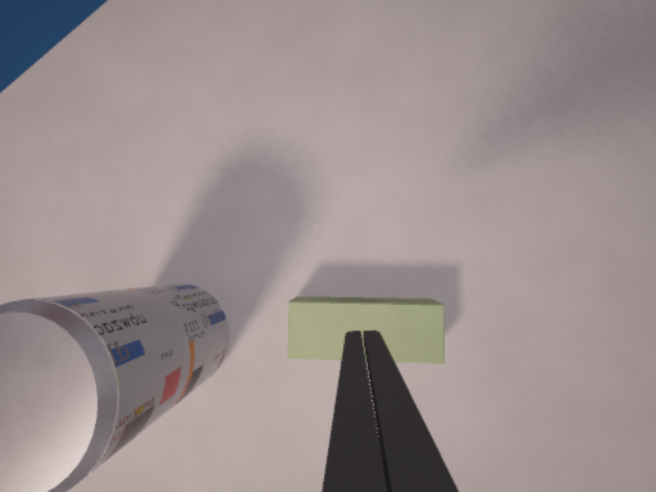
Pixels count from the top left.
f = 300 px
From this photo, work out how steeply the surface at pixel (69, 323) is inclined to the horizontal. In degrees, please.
44°
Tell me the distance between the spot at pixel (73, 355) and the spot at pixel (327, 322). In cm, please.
12 cm
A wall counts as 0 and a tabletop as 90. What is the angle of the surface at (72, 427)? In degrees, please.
90°
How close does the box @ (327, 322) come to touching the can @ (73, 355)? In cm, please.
5 cm
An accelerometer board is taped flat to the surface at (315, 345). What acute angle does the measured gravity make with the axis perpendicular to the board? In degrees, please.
0°
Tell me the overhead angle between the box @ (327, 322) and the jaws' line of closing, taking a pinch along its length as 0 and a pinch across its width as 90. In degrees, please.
3°
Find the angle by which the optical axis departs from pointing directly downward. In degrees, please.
6°
